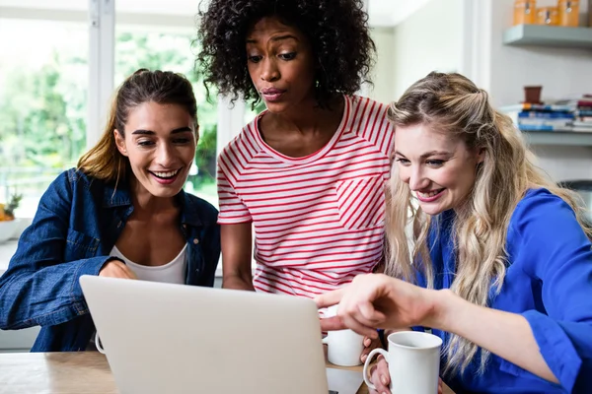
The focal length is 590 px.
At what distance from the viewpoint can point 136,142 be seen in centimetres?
146

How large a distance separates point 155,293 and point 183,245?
33.5 inches

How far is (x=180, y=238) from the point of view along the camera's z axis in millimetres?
1624

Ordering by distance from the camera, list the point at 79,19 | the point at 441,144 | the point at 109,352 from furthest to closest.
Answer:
the point at 79,19 → the point at 441,144 → the point at 109,352

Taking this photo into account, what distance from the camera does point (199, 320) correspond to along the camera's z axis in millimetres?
766

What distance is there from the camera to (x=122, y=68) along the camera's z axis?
307cm

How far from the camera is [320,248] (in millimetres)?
1480

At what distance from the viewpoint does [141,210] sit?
1.60 m

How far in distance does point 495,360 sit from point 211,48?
102 cm

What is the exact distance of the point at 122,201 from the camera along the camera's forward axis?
5.06 ft

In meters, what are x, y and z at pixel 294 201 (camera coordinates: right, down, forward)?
(0.00, 0.01, 1.48)

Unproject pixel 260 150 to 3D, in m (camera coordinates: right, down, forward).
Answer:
(-0.09, -0.12, 1.50)

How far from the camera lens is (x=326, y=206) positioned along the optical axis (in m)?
1.48

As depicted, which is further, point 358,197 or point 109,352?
point 358,197

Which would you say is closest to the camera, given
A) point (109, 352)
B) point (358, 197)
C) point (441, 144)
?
point (109, 352)

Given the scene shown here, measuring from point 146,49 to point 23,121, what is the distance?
751mm

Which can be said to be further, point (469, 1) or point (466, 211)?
point (469, 1)

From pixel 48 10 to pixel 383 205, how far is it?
7.70ft

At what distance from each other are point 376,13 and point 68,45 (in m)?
2.67

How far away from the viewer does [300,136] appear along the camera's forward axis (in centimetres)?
152

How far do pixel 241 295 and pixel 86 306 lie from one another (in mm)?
623

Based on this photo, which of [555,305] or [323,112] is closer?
[555,305]

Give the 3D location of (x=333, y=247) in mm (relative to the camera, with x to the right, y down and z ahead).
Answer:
(95, 127, 1481)
